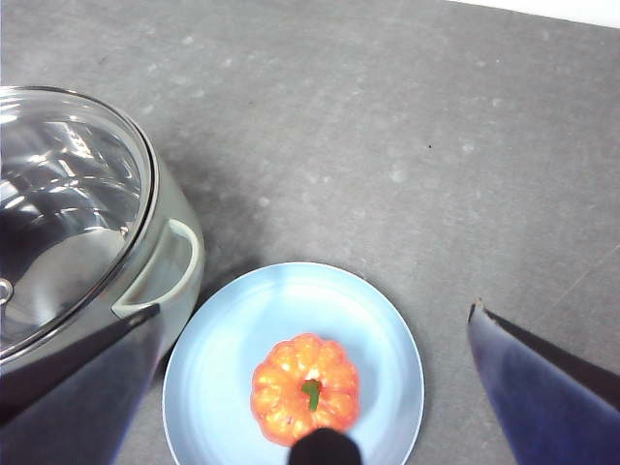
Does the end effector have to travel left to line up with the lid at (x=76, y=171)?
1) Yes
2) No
1) Yes
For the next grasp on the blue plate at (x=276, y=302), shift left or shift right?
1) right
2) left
2) left
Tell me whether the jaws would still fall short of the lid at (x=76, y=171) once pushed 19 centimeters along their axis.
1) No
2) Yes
2) Yes
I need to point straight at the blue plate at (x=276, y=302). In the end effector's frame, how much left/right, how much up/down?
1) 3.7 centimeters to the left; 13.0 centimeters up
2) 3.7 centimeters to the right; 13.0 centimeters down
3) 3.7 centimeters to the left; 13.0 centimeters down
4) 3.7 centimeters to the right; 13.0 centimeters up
3) 3.7 centimeters to the left; 13.0 centimeters down
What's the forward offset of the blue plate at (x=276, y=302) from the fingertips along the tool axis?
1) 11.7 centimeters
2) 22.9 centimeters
2) 22.9 centimeters
